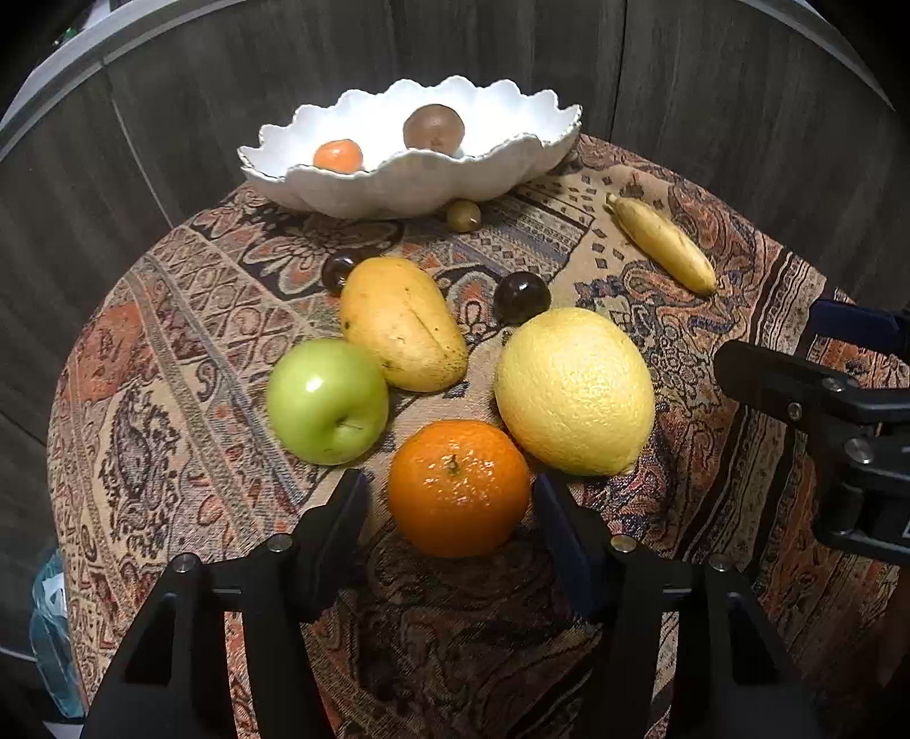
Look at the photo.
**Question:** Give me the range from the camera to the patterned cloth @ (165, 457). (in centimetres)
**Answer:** That's 13.7 centimetres.

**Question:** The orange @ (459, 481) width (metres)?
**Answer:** I'd estimate 0.044 metres.

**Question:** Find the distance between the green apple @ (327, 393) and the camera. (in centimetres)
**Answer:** About 11.3 centimetres.

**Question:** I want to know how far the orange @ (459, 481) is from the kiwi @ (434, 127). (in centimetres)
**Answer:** It's about 27.8 centimetres.

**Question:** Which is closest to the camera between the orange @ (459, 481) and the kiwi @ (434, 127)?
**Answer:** The orange, I think.

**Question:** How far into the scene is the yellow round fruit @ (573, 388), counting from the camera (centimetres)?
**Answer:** The depth is 10.0 centimetres.

